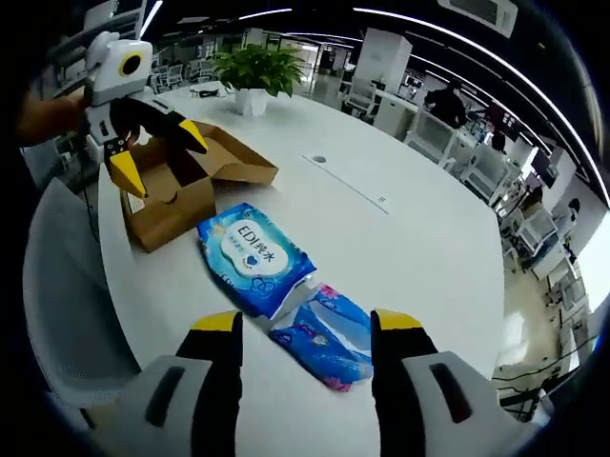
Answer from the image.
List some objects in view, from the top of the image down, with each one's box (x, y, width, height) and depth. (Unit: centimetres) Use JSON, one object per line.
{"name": "green potted plant", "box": [214, 44, 88, 72], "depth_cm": 58.6}
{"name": "white office chair", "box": [197, 60, 17, 24], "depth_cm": 414.5}
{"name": "white office chair", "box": [345, 78, 31, 38], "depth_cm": 273.5}
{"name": "white desk", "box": [99, 89, 404, 368], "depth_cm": 38.4}
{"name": "white office chair", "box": [404, 108, 53, 62], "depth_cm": 154.8}
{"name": "brown cardboard box", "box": [121, 122, 156, 130], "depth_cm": 39.7}
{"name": "blue wet wipes pack", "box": [197, 203, 118, 115], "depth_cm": 28.1}
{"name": "blue wet wipes pack", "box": [269, 285, 104, 106], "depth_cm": 20.7}

